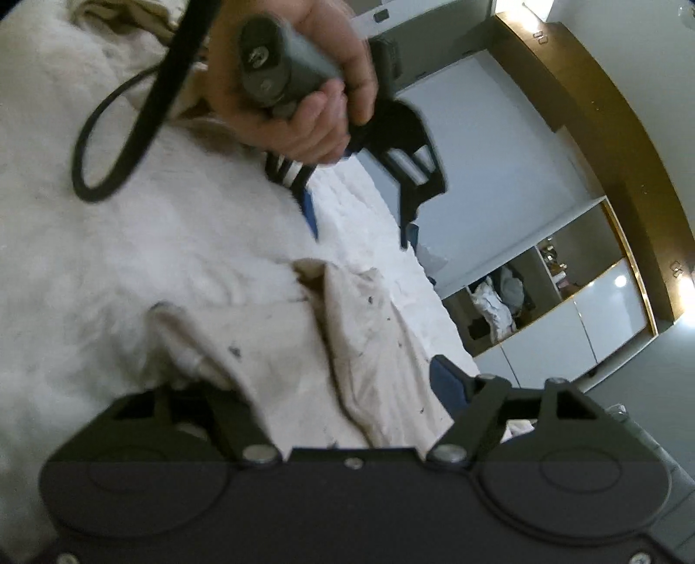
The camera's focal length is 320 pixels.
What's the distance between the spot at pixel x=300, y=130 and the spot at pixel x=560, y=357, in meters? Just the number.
2.79
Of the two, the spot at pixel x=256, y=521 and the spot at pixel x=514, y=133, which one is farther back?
spot at pixel x=514, y=133
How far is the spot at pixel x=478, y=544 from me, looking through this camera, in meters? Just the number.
0.03
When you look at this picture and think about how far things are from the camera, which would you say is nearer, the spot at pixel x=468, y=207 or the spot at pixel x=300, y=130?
spot at pixel x=300, y=130
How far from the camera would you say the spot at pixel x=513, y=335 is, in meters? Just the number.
2.36
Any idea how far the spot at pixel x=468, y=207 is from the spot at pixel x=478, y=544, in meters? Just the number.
2.83
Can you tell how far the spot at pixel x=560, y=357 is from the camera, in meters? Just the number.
2.27
